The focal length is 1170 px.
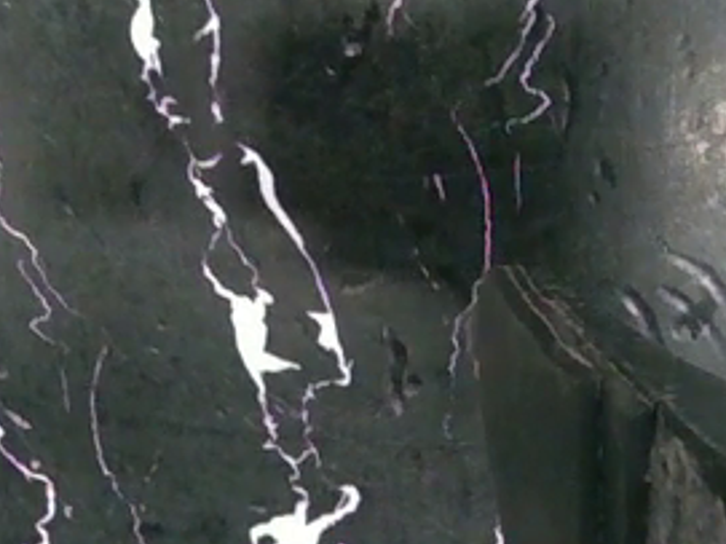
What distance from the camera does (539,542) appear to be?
127 mm

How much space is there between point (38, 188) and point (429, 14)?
71 millimetres

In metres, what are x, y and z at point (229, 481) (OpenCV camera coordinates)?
(-0.024, 0.037, 0.209)

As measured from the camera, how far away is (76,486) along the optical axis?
0.703ft

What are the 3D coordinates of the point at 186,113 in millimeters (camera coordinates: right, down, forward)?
(-28, -25, 182)

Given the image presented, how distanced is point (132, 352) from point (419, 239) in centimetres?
5.4

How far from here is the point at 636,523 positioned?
0.097 m

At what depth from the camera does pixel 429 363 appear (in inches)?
7.66

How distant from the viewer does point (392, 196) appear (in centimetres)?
18.3

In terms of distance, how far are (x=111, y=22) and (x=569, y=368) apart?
99 millimetres

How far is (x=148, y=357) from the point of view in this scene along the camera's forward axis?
7.91 inches

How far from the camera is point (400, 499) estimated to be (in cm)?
20.6

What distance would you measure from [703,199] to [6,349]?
120 mm

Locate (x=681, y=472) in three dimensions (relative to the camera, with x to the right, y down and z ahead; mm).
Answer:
(23, 14, 87)

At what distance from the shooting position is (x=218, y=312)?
195mm

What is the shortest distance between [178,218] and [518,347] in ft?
0.251

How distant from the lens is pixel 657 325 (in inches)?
7.35

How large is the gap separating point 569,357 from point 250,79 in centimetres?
8.4
